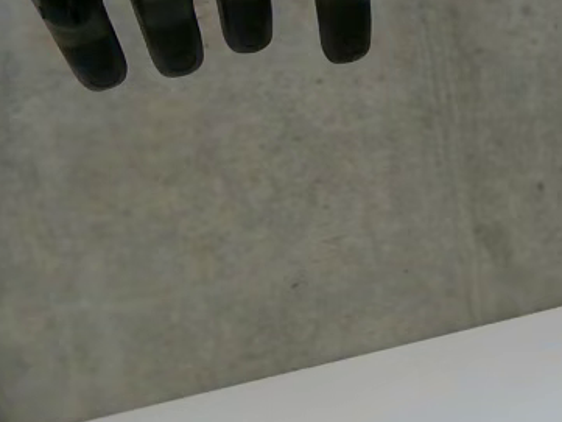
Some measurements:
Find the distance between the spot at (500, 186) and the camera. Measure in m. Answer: 0.698
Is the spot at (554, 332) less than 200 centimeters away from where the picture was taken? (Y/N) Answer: Y
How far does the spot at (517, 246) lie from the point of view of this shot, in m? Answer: 0.708
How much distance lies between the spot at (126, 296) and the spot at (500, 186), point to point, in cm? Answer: 44.6
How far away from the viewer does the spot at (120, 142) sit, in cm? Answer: 68.2
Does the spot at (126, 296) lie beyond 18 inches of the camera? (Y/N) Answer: Y
